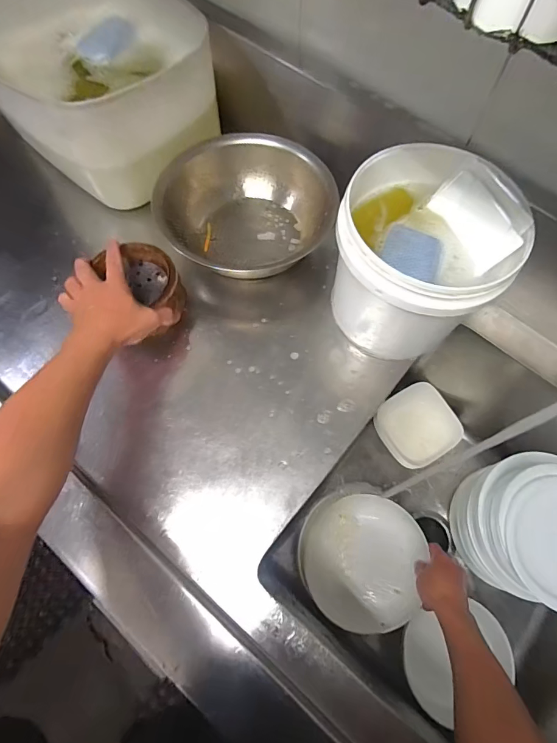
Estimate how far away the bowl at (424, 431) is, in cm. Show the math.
Edges: (395, 394), (440, 458)
Real span ≈ 16.5 cm
Span in the image = √((440 - 395)² + (458 - 394)²) = 78 px
Focal length ≈ 390 px
Depth = focal length · real span / span in the image = 390 · 16.5 / 78 = 82.5 cm
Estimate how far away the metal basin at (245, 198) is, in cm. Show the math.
Edges: (150, 203), (338, 203)
Real span ≈ 30.0 cm
Span in the image = 338 - 150 = 188 px
Depth = focal length · real span / span in the image = 390 · 30.0 / 188 = 62.2 cm
